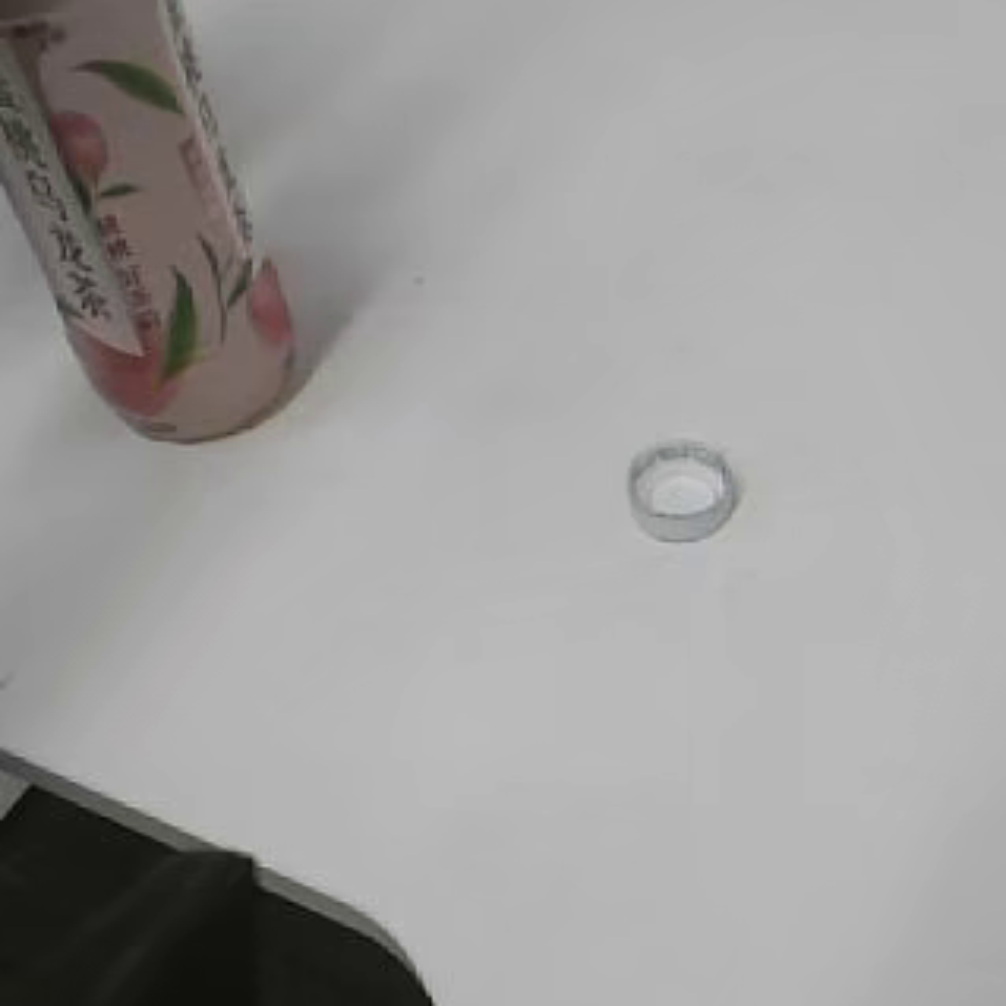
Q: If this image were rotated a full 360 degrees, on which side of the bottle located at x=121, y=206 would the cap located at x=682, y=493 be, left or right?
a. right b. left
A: a
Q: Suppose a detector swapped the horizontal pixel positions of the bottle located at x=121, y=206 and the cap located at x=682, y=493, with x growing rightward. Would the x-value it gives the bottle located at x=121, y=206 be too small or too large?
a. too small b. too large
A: b
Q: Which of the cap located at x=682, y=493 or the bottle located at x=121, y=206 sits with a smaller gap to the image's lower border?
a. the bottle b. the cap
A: b
